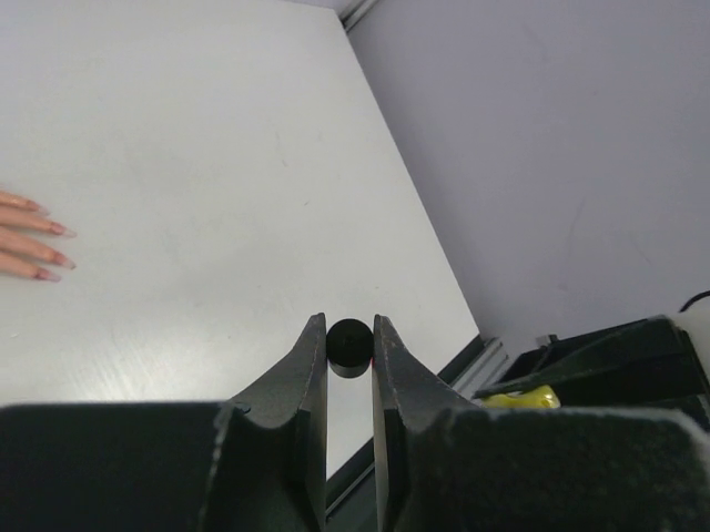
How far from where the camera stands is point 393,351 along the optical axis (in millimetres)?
107

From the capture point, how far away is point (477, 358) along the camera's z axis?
83.4 cm

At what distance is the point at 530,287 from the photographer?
829 millimetres

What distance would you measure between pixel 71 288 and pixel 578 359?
443mm

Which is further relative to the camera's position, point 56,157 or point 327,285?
point 327,285

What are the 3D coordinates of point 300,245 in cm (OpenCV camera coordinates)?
(-8.2, -3.9, 62.2)

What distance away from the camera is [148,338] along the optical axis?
1.481ft

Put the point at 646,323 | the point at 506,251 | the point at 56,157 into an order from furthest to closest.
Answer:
the point at 506,251 > the point at 56,157 > the point at 646,323

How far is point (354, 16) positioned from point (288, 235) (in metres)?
0.53

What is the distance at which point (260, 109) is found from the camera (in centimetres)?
64.1

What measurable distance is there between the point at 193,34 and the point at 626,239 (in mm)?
725

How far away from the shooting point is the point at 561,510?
3.0cm

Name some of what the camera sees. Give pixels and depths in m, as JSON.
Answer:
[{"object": "black brush cap", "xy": [351, 347], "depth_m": 0.133}]

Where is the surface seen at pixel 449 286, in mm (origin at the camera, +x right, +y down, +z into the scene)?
(177, 26, 841)

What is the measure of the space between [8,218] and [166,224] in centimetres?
14.9

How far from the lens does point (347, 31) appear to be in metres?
0.89

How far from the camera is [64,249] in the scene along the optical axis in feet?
1.38

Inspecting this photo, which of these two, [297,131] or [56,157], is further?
[297,131]
